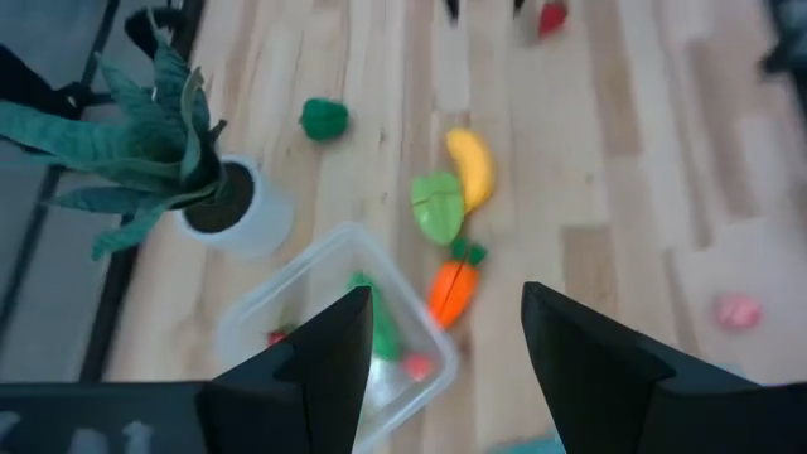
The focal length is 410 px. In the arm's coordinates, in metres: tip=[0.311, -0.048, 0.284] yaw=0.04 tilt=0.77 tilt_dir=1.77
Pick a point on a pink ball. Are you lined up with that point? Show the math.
Pink ball: pixel (738, 313)
Where the gripper would land, going straight down: (470, 377)
Offset right in the image ≈ 0.228 m
Offset up in the image ≈ 0.045 m
Image right, in the arm's axes = (cos(yaw), sin(yaw)) = (cos(0.04), sin(0.04)) = (0.999, 0.040)
Image up, in the arm's axes = (-sin(yaw), cos(yaw)) = (-0.040, 0.999)
Move = offset right · image right + offset up · image up = 0.228 · (0.999, 0.040) + 0.045 · (-0.040, 0.999) = (0.226, 0.054) m
Goal = tip + move = (0.311, -0.048) + (0.226, 0.054) = (0.537, 0.006) m
Length of the move = √(0.226² + 0.054²) = 0.232 m
Lined up (within 0.02 m)? 0.232 ≥ 0.02, so no
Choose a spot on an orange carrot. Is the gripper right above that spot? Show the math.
Orange carrot: pixel (452, 288)
Where the gripper would land, going straight down: (470, 377)
Offset right in the image ≈ -0.011 m
Offset up in the image ≈ 0.075 m
Image right, in the arm's axes = (cos(yaw), sin(yaw)) = (cos(0.04), sin(0.04)) = (0.999, 0.040)
Image up, in the arm's axes = (-sin(yaw), cos(yaw)) = (-0.040, 0.999)
Move = offset right · image right + offset up · image up = -0.011 · (0.999, 0.040) + 0.075 · (-0.040, 0.999) = (-0.014, 0.074) m
Goal = tip + move = (0.311, -0.048) + (-0.014, 0.074) = (0.297, 0.026) m
Length of the move = √((-0.014)² + 0.074²) = 0.075 m
Lined up (within 0.02 m)? 0.075 ≥ 0.02, so no
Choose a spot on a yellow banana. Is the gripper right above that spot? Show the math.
Yellow banana: pixel (469, 151)
Where the gripper would land, going straight down: (470, 377)
Offset right in the image ≈ 0.014 m
Offset up in the image ≈ 0.216 m
Image right, in the arm's axes = (cos(yaw), sin(yaw)) = (cos(0.04), sin(0.04)) = (0.999, 0.040)
Image up, in the arm's axes = (-sin(yaw), cos(yaw)) = (-0.040, 0.999)
Move = offset right · image right + offset up · image up = 0.014 · (0.999, 0.040) + 0.216 · (-0.040, 0.999) = (0.005, 0.216) m
Goal = tip + move = (0.311, -0.048) + (0.005, 0.216) = (0.316, 0.168) m
Length of the move = √(0.005² + 0.216²) = 0.216 m
Lined up (within 0.02 m)? 0.216 ≥ 0.02, so no
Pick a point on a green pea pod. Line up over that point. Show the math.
Green pea pod: pixel (385, 329)
Where the gripper would land, going straight down: (470, 377)
Offset right in the image ≈ -0.074 m
Offset up in the image ≈ 0.041 m
Image right, in the arm's axes = (cos(yaw), sin(yaw)) = (cos(0.04), sin(0.04)) = (0.999, 0.040)
Image up, in the arm's axes = (-sin(yaw), cos(yaw)) = (-0.040, 0.999)
Move = offset right · image right + offset up · image up = -0.074 · (0.999, 0.040) + 0.041 · (-0.040, 0.999) = (-0.076, 0.038) m
Goal = tip + move = (0.311, -0.048) + (-0.076, 0.038) = (0.235, -0.010) m
Length of the move = √((-0.076)² + 0.038²) = 0.085 m
Lined up before moving (within 0.02 m)? 0.085 ≥ 0.02, so no
